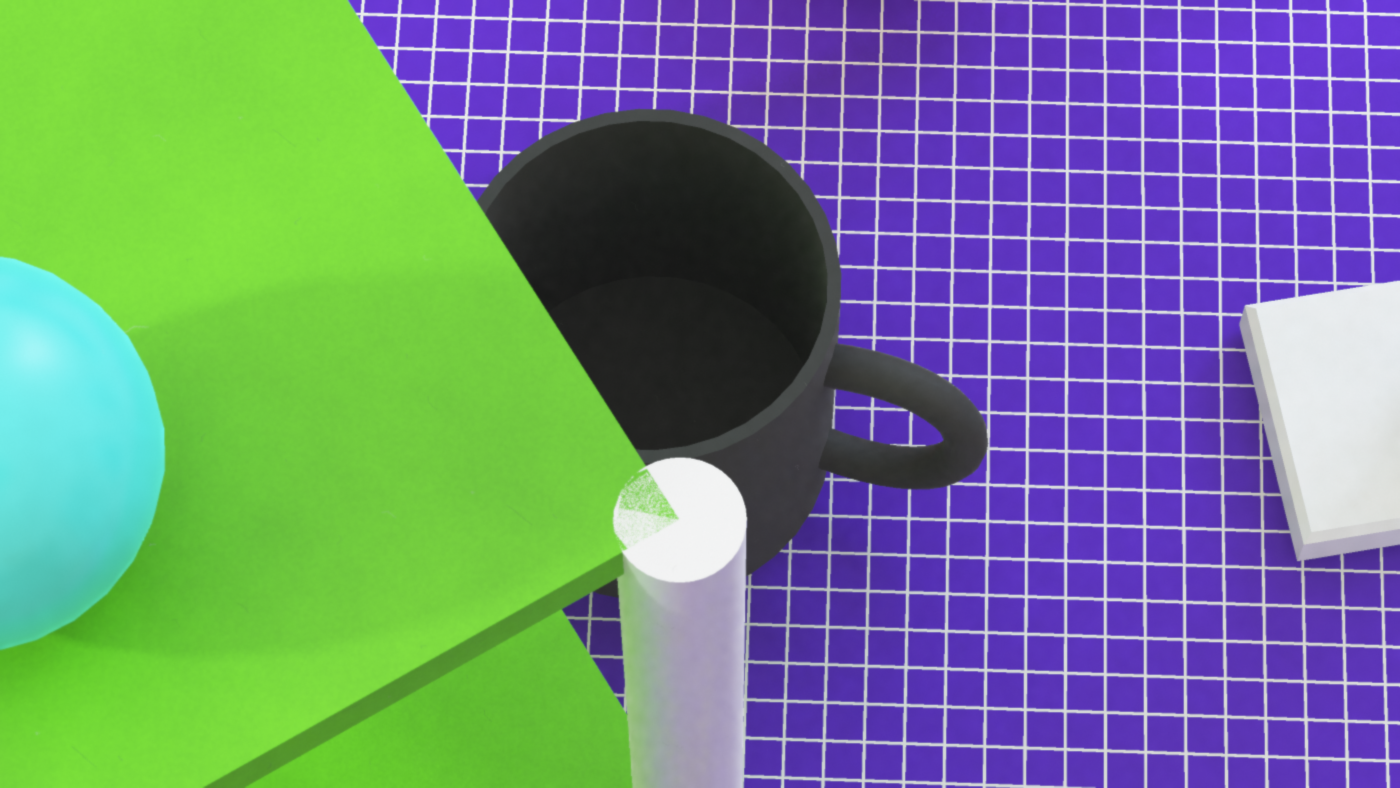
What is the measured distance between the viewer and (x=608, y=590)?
90.7 cm

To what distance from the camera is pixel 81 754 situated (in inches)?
22.42

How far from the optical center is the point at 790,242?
881mm

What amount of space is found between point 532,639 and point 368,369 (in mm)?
153

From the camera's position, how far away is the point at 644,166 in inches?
34.74

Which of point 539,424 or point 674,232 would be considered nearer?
point 539,424

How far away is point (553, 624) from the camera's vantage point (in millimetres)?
737

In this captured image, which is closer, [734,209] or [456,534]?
[456,534]

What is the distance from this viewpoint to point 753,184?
87.3cm

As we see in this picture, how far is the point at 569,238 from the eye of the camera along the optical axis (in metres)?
0.91

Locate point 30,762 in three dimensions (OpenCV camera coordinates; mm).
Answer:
(-97, 54, 569)

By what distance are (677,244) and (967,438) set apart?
98mm

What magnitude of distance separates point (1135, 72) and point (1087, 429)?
0.315 ft

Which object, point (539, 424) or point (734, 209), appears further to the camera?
point (734, 209)

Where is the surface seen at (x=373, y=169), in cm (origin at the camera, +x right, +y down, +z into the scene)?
(-5.0, -3.5, 60.6)

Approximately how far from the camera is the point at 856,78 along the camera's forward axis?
3.158ft

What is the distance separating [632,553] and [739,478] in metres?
0.27

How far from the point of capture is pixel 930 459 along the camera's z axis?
0.89m

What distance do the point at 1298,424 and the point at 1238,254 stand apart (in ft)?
0.17

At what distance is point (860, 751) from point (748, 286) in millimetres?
114

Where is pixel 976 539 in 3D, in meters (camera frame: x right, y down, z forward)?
(0.065, 0.034, 0.916)
